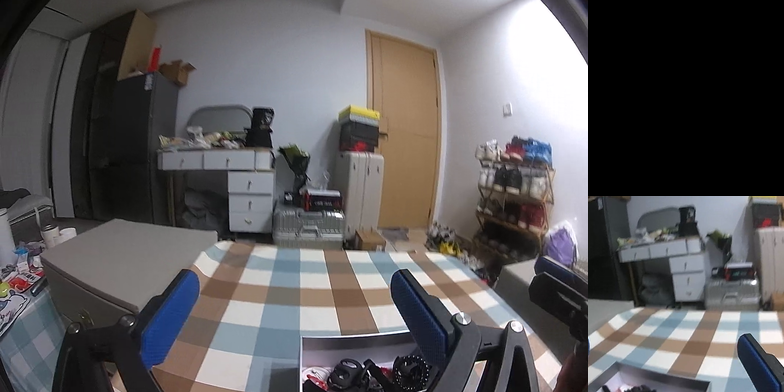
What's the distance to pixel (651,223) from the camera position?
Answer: From the lens, pixel (651,223) is about 205.0cm away.
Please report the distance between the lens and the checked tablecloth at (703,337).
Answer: Seen from the camera, the checked tablecloth at (703,337) lies at a depth of 48.1cm.
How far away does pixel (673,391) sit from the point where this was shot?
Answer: Relative to the camera, pixel (673,391) sits at a depth of 26.5cm.
